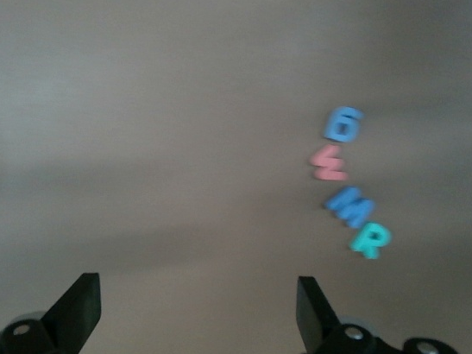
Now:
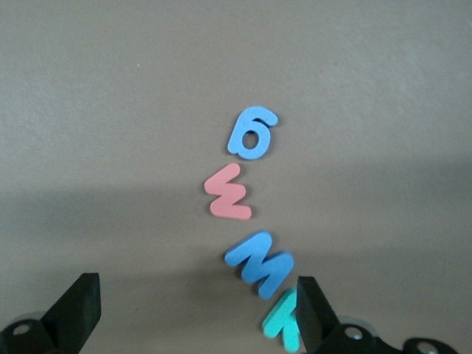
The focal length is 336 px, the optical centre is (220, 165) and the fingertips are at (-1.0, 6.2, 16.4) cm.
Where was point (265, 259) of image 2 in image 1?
[354, 204]
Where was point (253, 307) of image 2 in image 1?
[343, 234]
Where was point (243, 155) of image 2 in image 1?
[338, 139]
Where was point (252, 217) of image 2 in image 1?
[347, 178]
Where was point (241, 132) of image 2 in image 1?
[335, 124]
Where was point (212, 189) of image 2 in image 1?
[315, 162]
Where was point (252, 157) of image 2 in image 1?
[345, 140]
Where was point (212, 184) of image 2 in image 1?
[315, 159]
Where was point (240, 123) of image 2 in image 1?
[334, 118]
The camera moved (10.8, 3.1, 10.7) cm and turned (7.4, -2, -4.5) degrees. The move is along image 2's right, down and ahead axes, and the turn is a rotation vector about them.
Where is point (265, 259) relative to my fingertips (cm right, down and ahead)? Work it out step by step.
In image 1: (354, 204)
Lens distortion: small
Without the rotation = (354, 204) rotated by (-7.4, 2, 4.5) degrees = (366, 261)
Shift in x = 366 - 265 = 101 px
Pixels from centre = 366 - 220 = 146 px
Depth = (focal length × move right - pixels from centre × move ahead) / shift = (336 × 10.8 - 146 × 10.7) / 101 = (3628.8 - 1562.2) / 101 = 2066.6 / 101 = 20.5 cm
Right of the camera = (x - centre x) × depth / focal length = (265 - 220) × 20.5 / 336 = 2.7 cm
Down from the camera = (y - centre y) × depth / focal length = (259 - 165) × 20.5 / 336 = 5.7 cm
Offset = (right, down, depth) - fingertips = (2.7, 5.7, 20.5) - (-1.0, 6.2, 16.4) = (3.7, -0.5, 4.1) cm
Between the fingers? no
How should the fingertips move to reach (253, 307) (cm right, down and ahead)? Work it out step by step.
In image 1: (343, 234)
Lens distortion: small
Without the rotation = (343, 234) rotated by (-7.4, 2, 4.5) degrees = (354, 293)
Shift in x = 354 - 253 = 101 px
Pixels from centre = 354 - 220 = 134 px
Depth = (focal length × move right - pixels from centre × move ahead) / shift = (336 × 10.8 - 134 × 10.7) / 101 = (3628.8 - 1433.8) / 101 = 2195 / 101 = 21.7 cm
Right of the camera = (x - centre x) × depth / focal length = (253 - 220) × 21.7 / 336 = 2.1 cm
Down from the camera = (y - centre y) × depth / focal length = (307 - 165) × 21.7 / 336 = 9.2 cm
Offset = (right, down, depth) - fingertips = (2.1, 9.2, 21.7) - (-1.0, 6.2, 16.4) = (3.1, 3.0, 5.3) cm
Between the fingers? no
